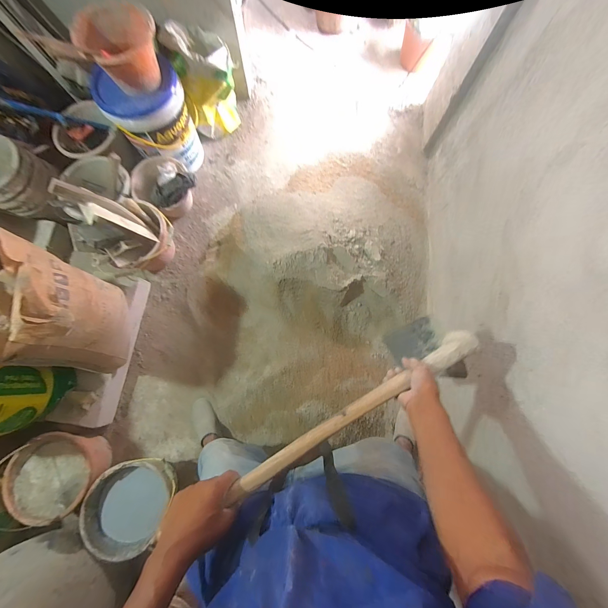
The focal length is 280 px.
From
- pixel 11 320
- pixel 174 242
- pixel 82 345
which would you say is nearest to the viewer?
pixel 11 320

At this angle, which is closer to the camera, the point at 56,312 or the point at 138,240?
the point at 56,312

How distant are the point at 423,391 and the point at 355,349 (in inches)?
27.00

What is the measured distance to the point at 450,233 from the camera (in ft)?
3.649

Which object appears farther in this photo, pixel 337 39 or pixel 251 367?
pixel 337 39

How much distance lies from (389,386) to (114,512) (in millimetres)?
1066

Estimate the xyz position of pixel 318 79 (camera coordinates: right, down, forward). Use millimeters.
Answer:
(79, -1216, 1515)

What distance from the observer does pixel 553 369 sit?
2.005 ft

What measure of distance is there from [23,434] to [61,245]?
778mm

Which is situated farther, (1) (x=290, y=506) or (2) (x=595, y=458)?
(2) (x=595, y=458)

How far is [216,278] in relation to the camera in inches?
50.43

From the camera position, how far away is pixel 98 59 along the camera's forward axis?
33.73 inches

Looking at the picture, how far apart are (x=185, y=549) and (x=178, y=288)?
106.8 centimetres

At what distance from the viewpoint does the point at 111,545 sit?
92.5 cm

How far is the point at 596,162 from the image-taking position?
1.835ft

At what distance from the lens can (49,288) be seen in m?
0.708

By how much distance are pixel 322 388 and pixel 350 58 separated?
1.734 metres

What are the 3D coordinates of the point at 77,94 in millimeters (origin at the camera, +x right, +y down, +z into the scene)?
(-1032, -956, 1279)

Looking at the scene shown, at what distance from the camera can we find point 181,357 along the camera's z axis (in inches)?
48.14

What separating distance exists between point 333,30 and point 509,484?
2.127 meters

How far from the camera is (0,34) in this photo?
111.7 cm

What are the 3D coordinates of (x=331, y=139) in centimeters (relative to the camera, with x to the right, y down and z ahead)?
(14.1, -84.8, 144.8)

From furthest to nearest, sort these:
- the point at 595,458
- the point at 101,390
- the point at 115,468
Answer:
the point at 101,390 → the point at 115,468 → the point at 595,458
